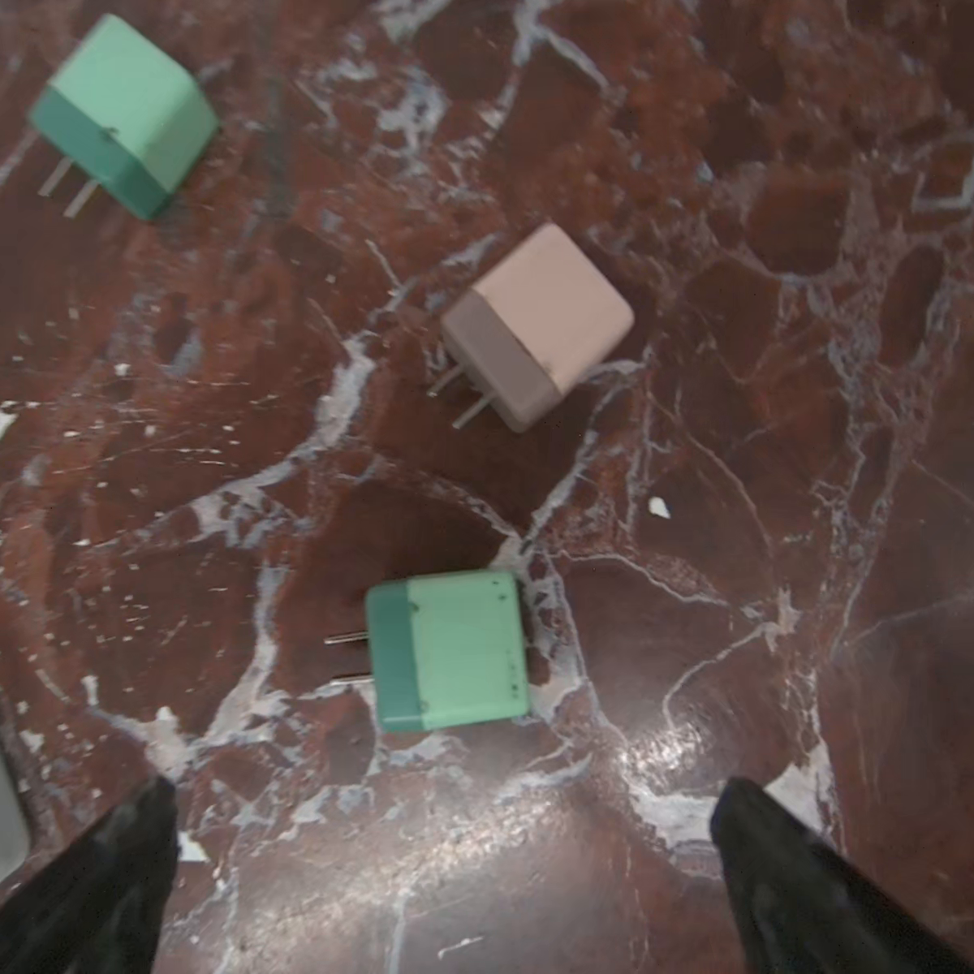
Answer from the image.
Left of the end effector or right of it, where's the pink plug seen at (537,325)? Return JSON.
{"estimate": "right"}

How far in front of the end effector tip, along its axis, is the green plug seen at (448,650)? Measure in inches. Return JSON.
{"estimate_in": 2.5}

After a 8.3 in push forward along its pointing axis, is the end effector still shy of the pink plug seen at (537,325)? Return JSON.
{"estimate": false}

